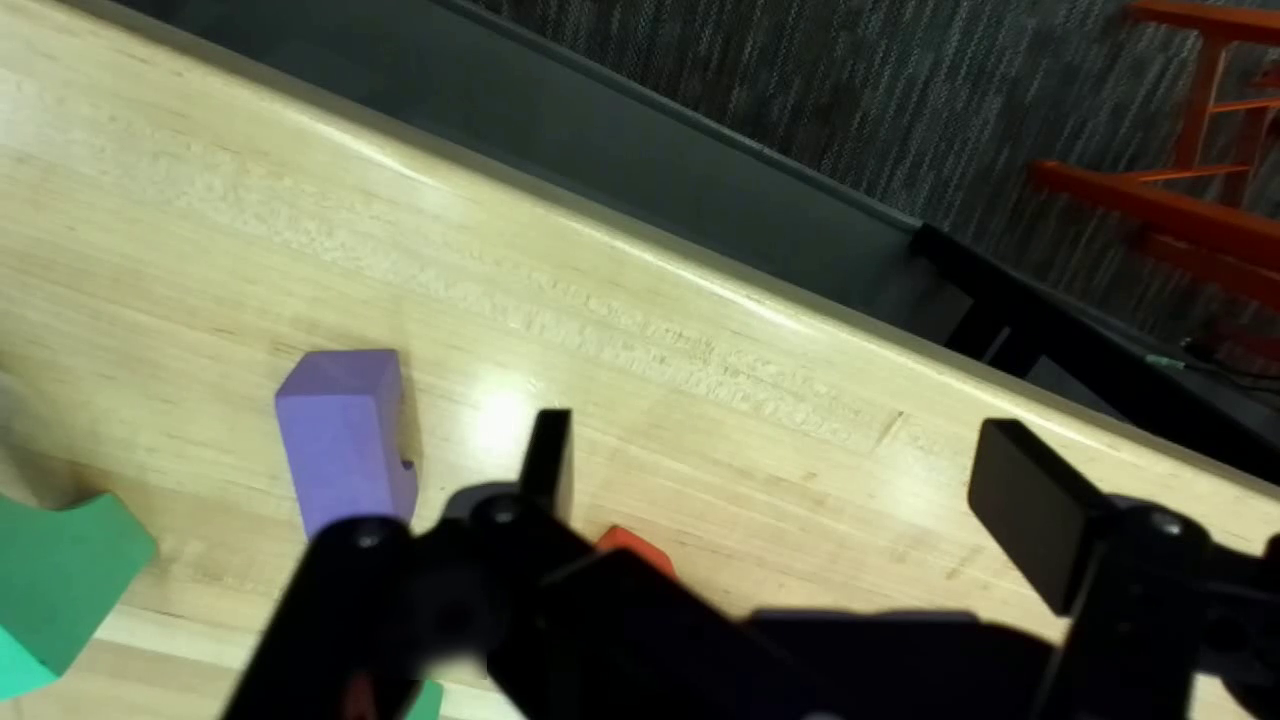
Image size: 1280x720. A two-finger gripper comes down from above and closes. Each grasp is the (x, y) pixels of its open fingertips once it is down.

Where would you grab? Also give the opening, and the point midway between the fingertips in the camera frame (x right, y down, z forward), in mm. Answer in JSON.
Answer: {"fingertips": [[287, 350], [442, 495]], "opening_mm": 90, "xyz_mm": [-113, 28, 306]}

